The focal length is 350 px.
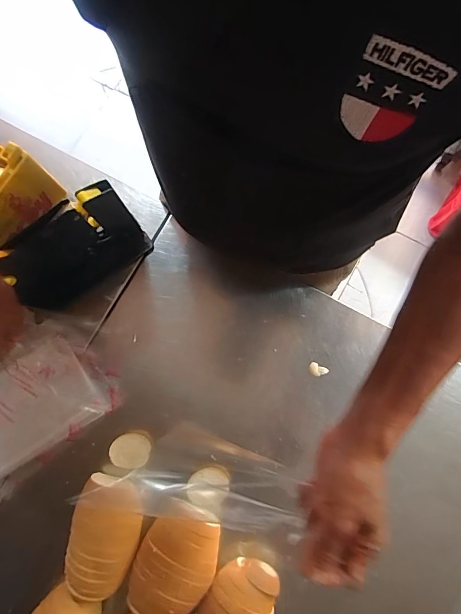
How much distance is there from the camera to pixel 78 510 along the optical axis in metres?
0.465

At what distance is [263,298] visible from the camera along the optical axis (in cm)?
54.8

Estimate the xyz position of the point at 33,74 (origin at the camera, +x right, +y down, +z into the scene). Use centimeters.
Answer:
(-66.9, -79.3, 120.4)

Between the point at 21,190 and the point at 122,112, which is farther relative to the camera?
the point at 122,112

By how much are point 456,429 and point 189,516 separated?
16.13 inches

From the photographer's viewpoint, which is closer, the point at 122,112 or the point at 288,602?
the point at 288,602

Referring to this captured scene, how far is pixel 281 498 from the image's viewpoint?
0.474m

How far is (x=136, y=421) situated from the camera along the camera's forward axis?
1.693 ft

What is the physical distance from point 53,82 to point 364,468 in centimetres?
154.1

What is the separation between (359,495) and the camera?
293 millimetres

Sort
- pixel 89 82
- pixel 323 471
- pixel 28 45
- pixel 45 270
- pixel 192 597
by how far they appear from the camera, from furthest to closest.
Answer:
pixel 89 82
pixel 28 45
pixel 45 270
pixel 192 597
pixel 323 471

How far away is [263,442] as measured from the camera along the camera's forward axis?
0.507m

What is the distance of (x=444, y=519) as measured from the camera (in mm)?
487

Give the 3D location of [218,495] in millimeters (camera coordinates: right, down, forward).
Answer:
(-17, 259, 485)

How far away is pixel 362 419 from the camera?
0.313m

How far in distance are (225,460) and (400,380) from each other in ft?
0.979

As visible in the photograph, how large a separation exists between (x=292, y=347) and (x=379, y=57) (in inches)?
16.21

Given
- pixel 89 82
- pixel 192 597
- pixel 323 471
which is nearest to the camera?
pixel 323 471

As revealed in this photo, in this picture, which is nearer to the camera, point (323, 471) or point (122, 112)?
point (323, 471)

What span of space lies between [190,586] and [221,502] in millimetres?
96

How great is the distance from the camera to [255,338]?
1.767 ft

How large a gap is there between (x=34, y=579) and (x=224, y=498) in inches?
12.53

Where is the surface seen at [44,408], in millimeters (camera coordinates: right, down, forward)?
(-269, 148, 513)
